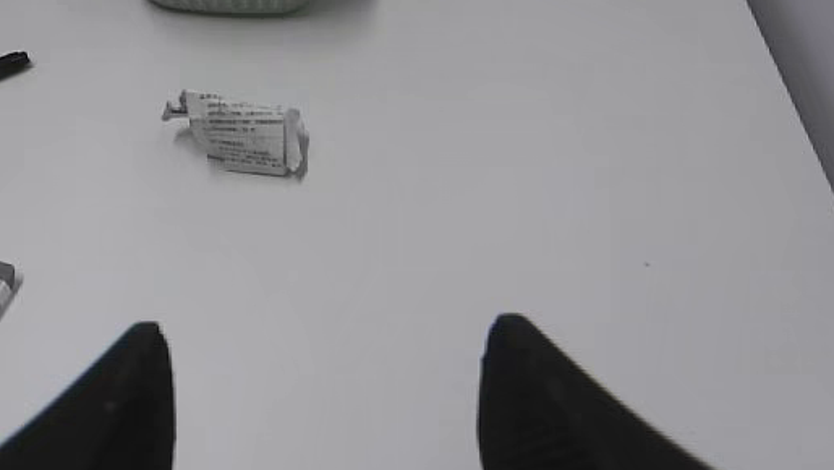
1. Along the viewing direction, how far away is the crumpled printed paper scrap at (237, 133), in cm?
42.6 cm
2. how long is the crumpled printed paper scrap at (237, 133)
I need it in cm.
6.6 cm
